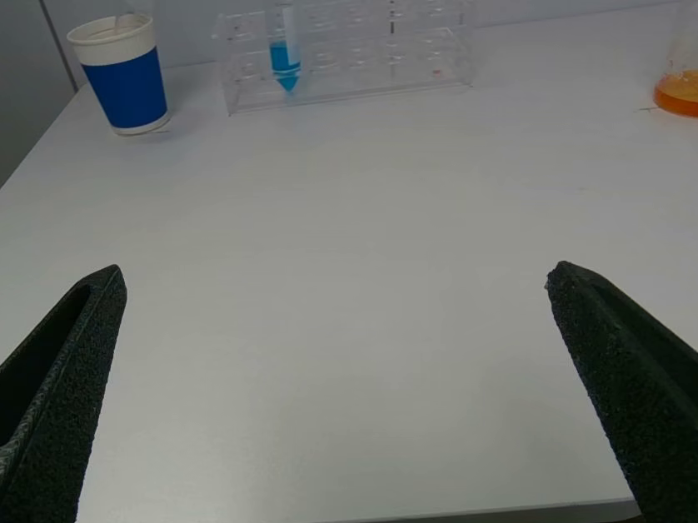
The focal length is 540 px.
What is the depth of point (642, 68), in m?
0.481
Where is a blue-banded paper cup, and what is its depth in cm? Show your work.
Position in the image: (116, 52)
Opposite edges: (89, 81), (160, 69)
Apparent span = sqrt((160 - 89)**2 + (81 - 69)**2) = 72 px
Real span ~ 6.3 cm
Depth = focal length * real span / apparent span = 540 * 6.3 / 72 = 47.2 cm
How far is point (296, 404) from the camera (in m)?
0.262
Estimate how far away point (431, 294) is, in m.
0.303
